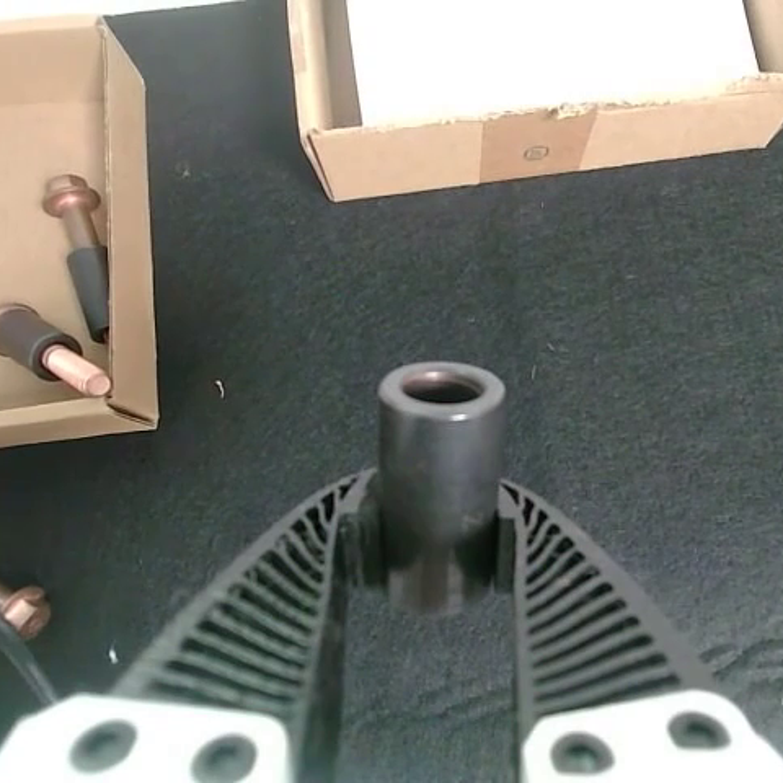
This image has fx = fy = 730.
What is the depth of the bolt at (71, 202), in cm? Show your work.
True span ~ 2.7 cm
Opposite edges: (71, 175), (71, 243)
Apparent span = 243 - 175 = 68 px
Distance = focal length * true span / apparent span = 730 * 2.7 / 68 = 29.0 cm
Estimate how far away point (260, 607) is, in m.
0.096
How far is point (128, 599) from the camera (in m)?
0.272
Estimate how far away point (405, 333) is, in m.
0.291
